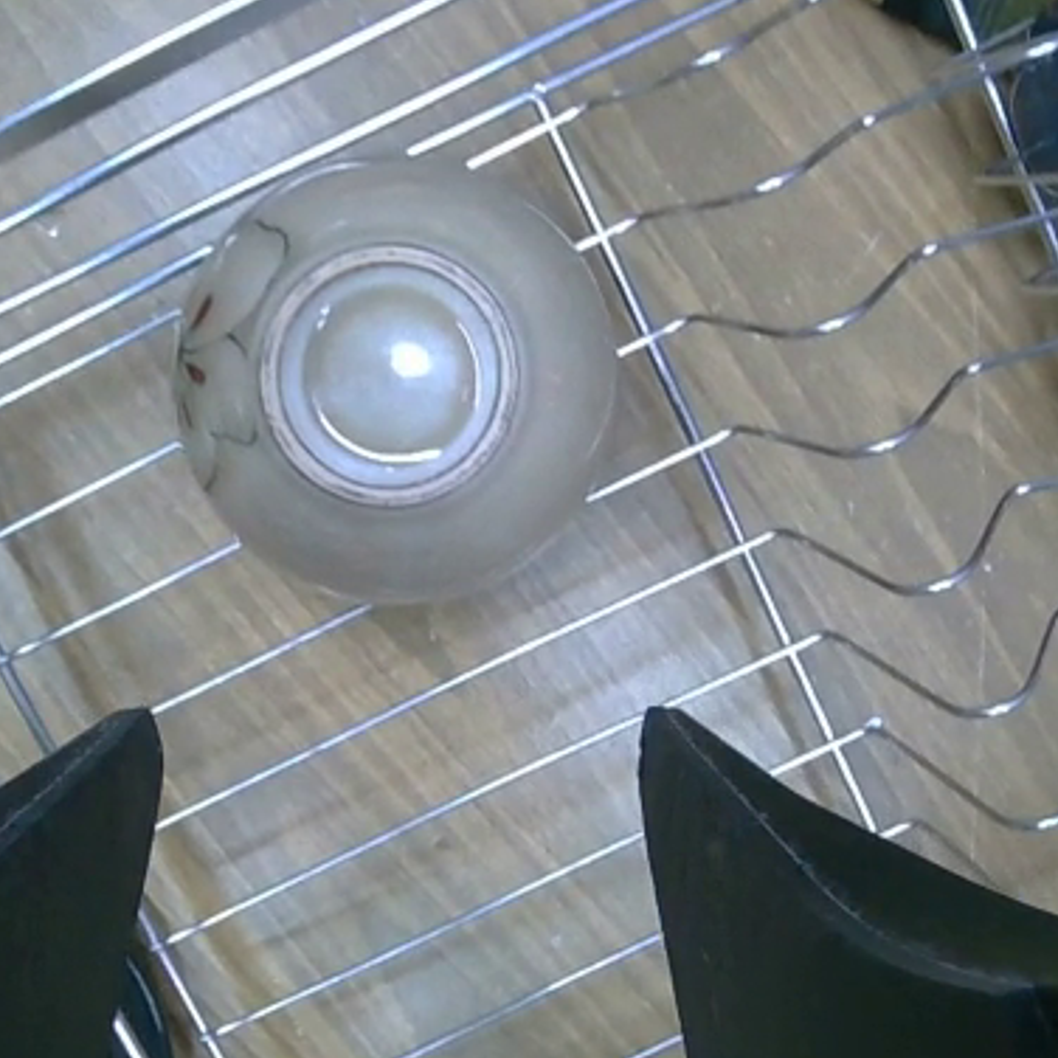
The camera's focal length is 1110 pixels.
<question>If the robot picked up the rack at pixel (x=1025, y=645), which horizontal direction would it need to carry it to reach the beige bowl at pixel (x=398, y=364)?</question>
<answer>left</answer>
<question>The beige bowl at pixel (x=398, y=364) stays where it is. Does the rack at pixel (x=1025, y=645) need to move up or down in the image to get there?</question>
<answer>up</answer>
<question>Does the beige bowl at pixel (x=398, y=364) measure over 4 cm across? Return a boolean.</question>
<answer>True</answer>
